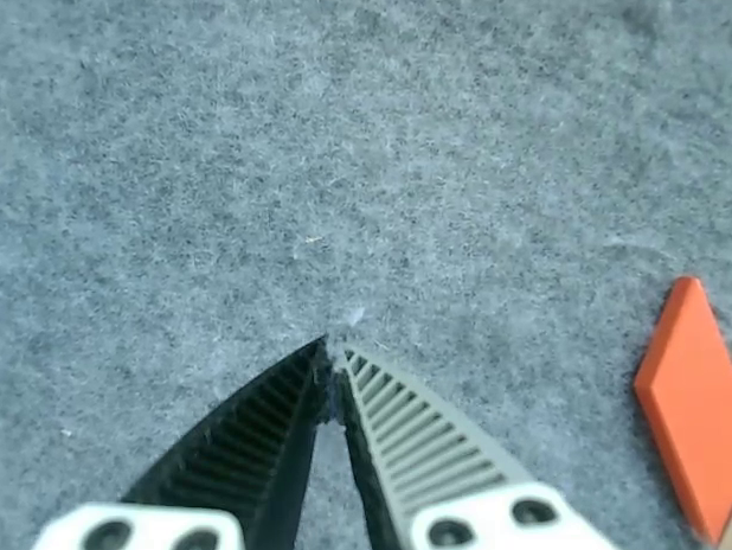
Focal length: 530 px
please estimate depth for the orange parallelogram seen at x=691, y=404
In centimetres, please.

Roughly 14.8 cm.

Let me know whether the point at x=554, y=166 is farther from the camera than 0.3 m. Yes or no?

No.

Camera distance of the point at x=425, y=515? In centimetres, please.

Roughly 7.4 cm.

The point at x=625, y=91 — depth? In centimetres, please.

Roughly 15.8 cm.

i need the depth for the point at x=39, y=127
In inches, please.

Roughly 6.2 in.

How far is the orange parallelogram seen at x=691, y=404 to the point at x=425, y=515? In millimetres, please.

Roughly 109 mm.

